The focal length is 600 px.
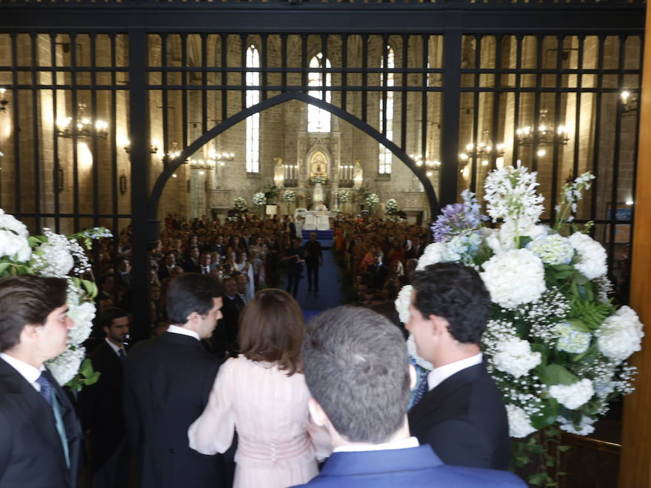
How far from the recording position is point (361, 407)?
3.82 feet

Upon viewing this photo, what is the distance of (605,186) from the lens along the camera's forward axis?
9949 millimetres

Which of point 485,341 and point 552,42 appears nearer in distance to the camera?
point 485,341

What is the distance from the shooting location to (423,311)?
6.63 ft

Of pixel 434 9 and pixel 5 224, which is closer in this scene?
pixel 5 224

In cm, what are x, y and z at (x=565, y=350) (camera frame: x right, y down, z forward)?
(93, 41, 235)

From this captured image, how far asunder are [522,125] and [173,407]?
11.5 metres

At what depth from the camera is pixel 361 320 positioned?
4.06 ft

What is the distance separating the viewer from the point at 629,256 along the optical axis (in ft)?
15.2

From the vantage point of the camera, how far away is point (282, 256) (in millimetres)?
13800

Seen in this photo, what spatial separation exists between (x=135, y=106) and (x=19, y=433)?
107 inches

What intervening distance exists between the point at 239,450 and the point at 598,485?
7.21ft

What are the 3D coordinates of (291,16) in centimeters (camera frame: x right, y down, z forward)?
(-23, -153, 400)

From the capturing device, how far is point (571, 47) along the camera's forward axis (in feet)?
33.9

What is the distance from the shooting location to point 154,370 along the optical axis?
2770 mm

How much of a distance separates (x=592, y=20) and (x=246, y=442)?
3412 millimetres

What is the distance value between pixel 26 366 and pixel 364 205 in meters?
25.9

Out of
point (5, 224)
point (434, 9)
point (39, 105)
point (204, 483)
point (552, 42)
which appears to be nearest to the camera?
point (5, 224)

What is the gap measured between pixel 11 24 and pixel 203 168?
19488 mm

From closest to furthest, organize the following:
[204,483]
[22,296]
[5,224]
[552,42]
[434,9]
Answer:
[22,296] < [5,224] < [204,483] < [434,9] < [552,42]

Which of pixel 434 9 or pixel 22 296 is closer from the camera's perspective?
pixel 22 296

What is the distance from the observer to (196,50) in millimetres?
20838

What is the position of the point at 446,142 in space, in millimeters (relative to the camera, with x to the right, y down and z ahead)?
(830, -697, 4119)
